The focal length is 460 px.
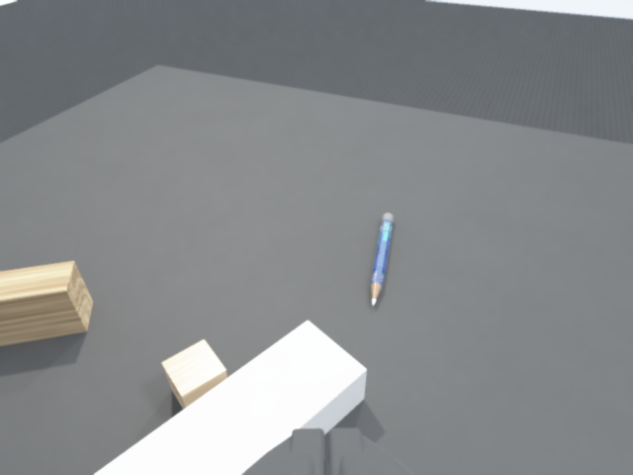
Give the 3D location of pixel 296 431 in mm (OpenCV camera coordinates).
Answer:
(-5, 46, 110)

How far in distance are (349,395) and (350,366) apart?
0.018 meters

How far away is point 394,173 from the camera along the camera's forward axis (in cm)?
53.5

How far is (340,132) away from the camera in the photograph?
0.616m

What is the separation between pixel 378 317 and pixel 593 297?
0.181m

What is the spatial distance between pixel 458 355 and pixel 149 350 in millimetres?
229

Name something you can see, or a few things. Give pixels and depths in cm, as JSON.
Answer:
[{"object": "pencil", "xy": [381, 256], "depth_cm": 41.0}, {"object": "block", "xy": [253, 410], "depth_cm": 27.2}]

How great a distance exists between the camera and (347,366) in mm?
294

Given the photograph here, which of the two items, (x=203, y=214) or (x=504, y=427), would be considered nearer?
(x=504, y=427)

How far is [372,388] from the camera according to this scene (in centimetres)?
32.1

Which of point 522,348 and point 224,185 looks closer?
point 522,348

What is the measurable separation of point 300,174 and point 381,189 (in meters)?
0.096

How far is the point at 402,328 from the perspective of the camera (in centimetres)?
36.1

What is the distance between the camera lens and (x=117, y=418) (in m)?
0.306

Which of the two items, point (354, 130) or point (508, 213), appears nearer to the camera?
point (508, 213)

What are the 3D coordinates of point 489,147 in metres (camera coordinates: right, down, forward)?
(0.215, -0.111, 0.579)

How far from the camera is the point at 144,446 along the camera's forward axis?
10.07 inches

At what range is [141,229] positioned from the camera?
1.513 ft
